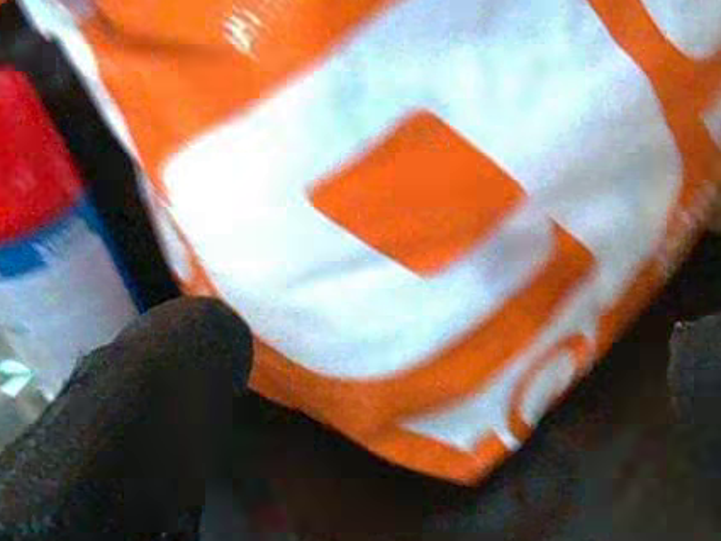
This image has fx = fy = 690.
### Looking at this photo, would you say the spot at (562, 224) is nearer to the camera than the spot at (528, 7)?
no

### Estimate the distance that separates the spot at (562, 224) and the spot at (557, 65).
about 6.4 centimetres

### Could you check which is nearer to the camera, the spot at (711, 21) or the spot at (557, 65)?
the spot at (557, 65)

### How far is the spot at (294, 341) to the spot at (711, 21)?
about 21.6 centimetres

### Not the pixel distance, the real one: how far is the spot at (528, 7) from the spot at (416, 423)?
about 17.3 centimetres

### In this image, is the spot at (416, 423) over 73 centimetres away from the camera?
no

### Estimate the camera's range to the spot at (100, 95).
about 24.4 centimetres

